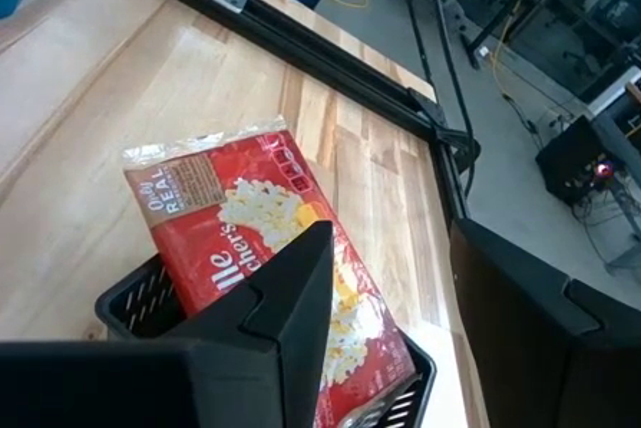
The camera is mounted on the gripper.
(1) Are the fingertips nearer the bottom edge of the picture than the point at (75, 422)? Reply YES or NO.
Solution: NO
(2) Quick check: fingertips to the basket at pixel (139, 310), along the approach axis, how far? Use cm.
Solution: 8.2
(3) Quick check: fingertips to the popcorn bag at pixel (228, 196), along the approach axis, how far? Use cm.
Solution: 12.2
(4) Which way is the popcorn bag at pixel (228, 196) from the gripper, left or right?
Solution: left
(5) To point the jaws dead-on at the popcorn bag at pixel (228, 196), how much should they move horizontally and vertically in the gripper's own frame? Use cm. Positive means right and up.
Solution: (-7.8, -4.1)
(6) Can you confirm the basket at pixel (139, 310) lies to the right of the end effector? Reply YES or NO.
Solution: NO
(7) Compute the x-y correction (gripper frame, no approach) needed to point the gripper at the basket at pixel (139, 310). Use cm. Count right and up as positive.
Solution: (-11.3, -8.2)
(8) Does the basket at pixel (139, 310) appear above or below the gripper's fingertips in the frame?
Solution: below
